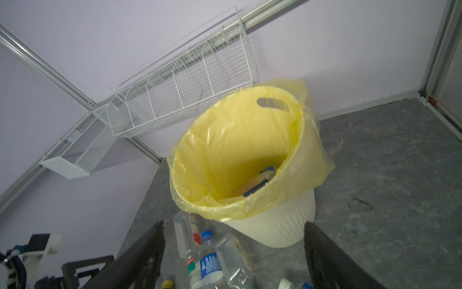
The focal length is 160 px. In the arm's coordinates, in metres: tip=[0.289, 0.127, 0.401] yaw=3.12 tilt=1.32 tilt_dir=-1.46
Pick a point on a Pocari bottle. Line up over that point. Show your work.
Pocari bottle: pixel (214, 272)
Spot straight below the gripper: below the picture
Offset right in the picture ≈ -0.224 m
Offset up in the picture ≈ 0.050 m
Picture right, in the arm's axes = (cos(yaw), sin(yaw)) = (cos(3.12), sin(3.12)) = (-1.000, 0.022)
Picture up, in the arm's axes = (-sin(yaw), cos(yaw)) = (-0.022, -1.000)
Move = offset right × picture right + offset up × picture up = -0.224 × (-1.000, 0.022) + 0.050 × (-0.022, -1.000) = (0.223, -0.055) m
Target = tip + move = (0.289, 0.127) + (0.223, -0.055) = (0.512, 0.072) m
Length of the move = √(0.223² + (-0.055)²) = 0.230 m
Lined up already (within 0.02 m)? 0.230 ≥ 0.02, so no
